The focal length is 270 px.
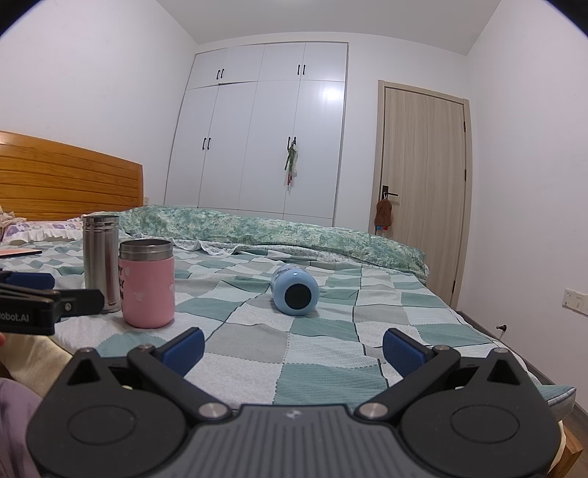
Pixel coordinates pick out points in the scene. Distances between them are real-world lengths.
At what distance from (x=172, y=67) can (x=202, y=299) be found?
288.5 centimetres

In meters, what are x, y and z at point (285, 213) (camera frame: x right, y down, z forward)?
(-0.092, -0.459, 2.380)

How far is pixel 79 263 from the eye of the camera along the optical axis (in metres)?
0.62

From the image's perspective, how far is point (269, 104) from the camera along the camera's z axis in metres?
2.29

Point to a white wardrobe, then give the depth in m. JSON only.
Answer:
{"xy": [265, 132], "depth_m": 2.326}

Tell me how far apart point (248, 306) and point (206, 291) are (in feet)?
0.39

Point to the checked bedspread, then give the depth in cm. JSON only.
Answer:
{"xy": [323, 353], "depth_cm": 30.5}

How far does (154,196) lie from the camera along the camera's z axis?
2.41m

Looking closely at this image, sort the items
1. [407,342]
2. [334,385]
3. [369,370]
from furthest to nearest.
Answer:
[369,370], [334,385], [407,342]

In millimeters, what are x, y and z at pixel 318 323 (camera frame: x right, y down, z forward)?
(36, 93, 433)

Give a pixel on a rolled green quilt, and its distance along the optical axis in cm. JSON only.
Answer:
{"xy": [275, 229], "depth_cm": 122.1}

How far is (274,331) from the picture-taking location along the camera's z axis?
364mm

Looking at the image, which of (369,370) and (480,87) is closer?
(369,370)

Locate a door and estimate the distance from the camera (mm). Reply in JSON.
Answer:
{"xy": [422, 194], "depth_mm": 2153}

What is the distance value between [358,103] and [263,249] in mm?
1889

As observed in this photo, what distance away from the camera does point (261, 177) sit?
7.812ft

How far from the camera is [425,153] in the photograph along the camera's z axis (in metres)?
2.10

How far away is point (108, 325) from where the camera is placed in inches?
11.47

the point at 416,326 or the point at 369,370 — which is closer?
the point at 369,370

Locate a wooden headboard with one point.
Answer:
(66,176)

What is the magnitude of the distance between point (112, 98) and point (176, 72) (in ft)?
3.24

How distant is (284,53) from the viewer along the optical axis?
218.7cm
